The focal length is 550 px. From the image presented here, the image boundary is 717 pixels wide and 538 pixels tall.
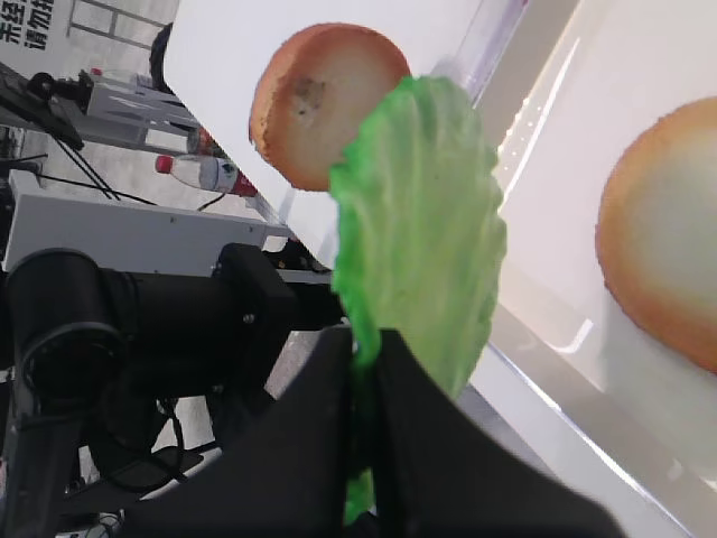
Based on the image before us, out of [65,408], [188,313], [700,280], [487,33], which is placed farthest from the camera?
[188,313]

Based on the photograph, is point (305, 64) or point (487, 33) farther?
point (487, 33)

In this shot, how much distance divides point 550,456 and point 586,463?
0.017 meters

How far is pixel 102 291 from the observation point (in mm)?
379

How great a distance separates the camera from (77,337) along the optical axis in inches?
13.37

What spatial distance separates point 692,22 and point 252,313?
331mm

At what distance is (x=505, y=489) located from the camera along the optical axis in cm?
5.9

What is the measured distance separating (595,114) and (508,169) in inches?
1.89

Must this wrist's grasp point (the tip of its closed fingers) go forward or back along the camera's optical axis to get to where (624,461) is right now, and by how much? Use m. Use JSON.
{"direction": "forward", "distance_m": 0.087}

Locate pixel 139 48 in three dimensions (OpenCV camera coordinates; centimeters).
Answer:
(-102.5, -93.5, 254.1)

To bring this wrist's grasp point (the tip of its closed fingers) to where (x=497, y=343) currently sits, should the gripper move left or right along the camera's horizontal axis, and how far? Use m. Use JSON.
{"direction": "right", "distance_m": 0.063}

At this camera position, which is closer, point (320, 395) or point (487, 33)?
point (320, 395)

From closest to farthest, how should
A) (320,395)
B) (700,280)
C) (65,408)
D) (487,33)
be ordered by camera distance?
(320,395) → (700,280) → (487,33) → (65,408)

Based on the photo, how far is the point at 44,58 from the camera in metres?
2.155

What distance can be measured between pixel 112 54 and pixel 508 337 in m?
2.671

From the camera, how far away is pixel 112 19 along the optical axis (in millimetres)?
2381

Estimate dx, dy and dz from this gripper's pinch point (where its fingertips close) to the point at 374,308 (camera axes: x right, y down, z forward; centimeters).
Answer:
(0.3, -1.3, -0.7)

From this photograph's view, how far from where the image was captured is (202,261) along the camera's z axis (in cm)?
95.7

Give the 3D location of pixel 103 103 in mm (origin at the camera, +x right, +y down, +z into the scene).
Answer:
(-494, -283, 1055)

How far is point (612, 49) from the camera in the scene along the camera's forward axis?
24.5cm

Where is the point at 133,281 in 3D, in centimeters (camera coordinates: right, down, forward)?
(-16.4, 2.2, 39.4)

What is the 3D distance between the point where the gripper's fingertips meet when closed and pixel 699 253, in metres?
0.145

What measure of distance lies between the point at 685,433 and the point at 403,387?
0.176 meters

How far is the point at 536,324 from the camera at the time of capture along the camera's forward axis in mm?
262

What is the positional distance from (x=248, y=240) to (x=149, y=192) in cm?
200.4

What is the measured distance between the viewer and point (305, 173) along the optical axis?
300 mm

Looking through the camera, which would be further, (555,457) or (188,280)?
(188,280)
